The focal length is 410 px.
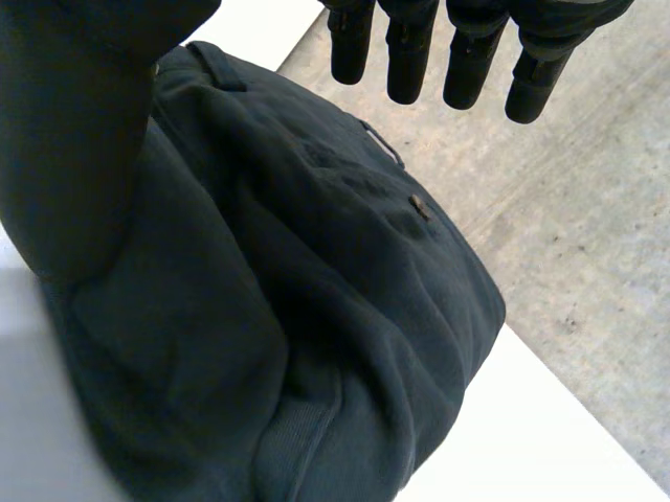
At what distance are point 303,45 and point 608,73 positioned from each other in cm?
60.4

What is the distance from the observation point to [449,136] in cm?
75.3

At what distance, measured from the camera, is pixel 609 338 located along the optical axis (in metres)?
0.617

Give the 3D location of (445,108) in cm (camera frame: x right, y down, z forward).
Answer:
(21.1, -25.8, 76.0)

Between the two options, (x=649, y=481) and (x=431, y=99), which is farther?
(x=431, y=99)

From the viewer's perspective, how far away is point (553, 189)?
0.667 metres

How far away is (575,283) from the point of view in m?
0.643

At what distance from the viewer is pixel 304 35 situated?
0.926 m

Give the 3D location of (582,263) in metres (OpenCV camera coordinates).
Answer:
(0.393, 0.024, 0.640)

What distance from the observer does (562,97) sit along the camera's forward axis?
0.670 meters

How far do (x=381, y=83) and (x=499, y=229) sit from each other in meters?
0.374

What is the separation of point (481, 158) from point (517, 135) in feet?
0.225

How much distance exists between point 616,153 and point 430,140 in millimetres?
294

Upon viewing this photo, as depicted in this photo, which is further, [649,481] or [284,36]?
[284,36]

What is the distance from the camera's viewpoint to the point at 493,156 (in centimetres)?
71.4

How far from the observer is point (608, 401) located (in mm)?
612

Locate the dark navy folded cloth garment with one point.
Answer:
[315,314]
